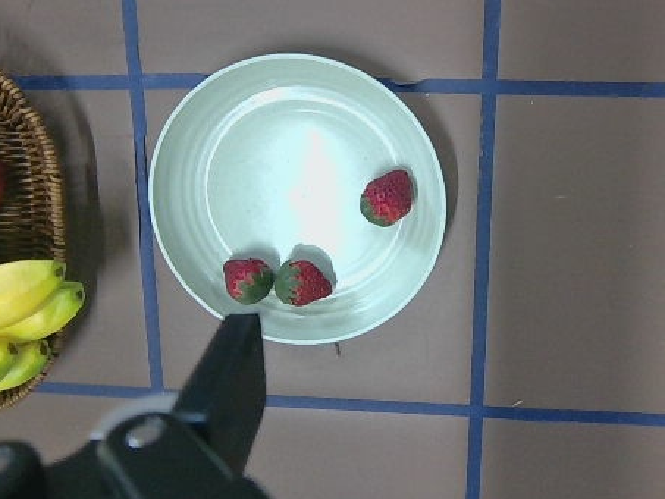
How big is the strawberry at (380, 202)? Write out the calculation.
Physical size ≈ 3.5 cm
Edge pixels: (363, 212), (411, 186)
Apparent size = √((411 − 363)² + (212 − 186)²) = 55 px
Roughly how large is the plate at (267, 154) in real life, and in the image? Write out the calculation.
Physical size ≈ 19.5 cm
Edge pixels: (150, 198), (445, 198)
Apparent size = 445 − 150 = 295 px
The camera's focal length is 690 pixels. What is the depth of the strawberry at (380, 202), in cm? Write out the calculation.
Distance from the camera = focal length × physical size / apparent size = 690 × 3.5 / 55 = 43.9 cm
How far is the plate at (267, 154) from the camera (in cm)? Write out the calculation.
Distance from the camera = focal length × physical size / apparent size = 690 × 19.5 / 295 = 45.6 cm
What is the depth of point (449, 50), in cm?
44.2
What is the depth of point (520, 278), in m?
0.472
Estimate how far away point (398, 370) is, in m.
0.494
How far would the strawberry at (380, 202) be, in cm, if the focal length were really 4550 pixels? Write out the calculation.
Distance from the camera = focal length × physical size / apparent size = 4550 × 3.5 / 55 = 289.5 cm
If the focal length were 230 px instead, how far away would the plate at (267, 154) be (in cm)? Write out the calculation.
Distance from the camera = focal length × physical size / apparent size = 230 × 19.5 / 295 = 15.2 cm
